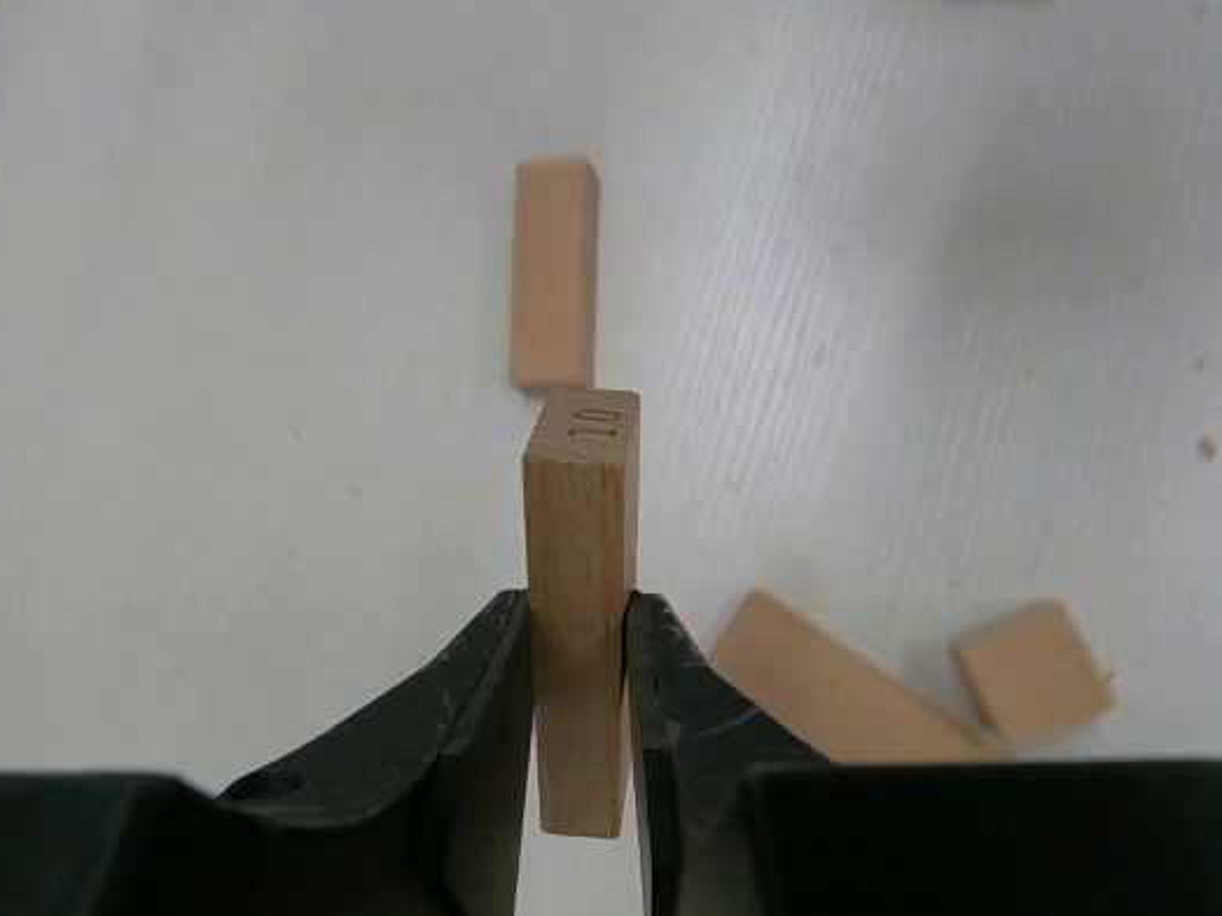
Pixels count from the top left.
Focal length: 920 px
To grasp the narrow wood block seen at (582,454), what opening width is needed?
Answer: 0.013 metres
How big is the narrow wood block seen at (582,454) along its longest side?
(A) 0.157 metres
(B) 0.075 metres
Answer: B
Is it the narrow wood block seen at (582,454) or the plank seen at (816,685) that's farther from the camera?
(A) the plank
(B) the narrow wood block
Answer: A
